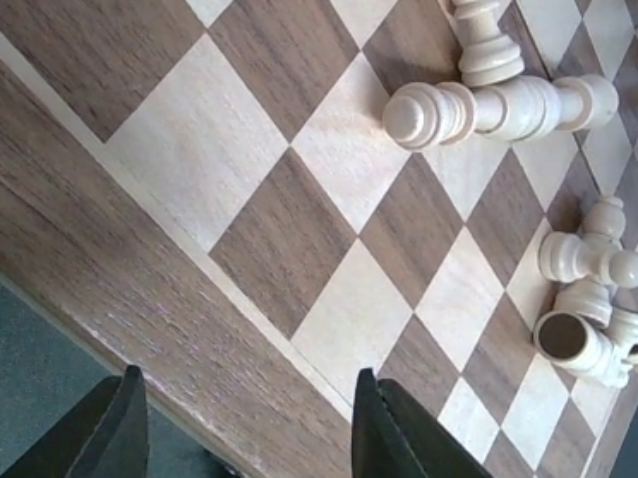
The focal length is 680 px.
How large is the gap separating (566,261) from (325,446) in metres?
0.100

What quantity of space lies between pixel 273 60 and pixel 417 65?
0.047m

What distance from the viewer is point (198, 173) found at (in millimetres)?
126

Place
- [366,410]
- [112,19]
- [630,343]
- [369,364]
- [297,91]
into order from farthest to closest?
[630,343]
[369,364]
[297,91]
[112,19]
[366,410]

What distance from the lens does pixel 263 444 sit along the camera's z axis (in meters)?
0.147

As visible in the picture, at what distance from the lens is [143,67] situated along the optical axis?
0.115 metres

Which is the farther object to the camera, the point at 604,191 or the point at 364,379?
the point at 604,191

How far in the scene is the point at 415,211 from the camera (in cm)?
17.3

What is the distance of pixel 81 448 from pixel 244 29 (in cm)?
8.7

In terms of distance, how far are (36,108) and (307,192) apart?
0.062 metres

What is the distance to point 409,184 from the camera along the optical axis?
17.0 cm

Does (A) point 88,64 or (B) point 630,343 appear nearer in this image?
(A) point 88,64

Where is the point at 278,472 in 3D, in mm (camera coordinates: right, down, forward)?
(-9, 51, 151)

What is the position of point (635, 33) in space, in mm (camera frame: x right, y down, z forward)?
(115, -75, 251)

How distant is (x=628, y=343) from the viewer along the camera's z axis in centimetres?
24.3

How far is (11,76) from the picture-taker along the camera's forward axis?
0.323 feet

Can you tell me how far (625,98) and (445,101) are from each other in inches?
5.23

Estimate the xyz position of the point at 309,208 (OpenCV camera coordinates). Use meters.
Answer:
(-0.002, -0.007, 0.147)

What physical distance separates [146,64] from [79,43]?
0.013 m

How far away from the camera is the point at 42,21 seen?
0.101m

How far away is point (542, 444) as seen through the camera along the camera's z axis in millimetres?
235

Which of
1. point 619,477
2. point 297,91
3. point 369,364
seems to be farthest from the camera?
point 619,477

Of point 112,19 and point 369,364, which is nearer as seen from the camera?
point 112,19
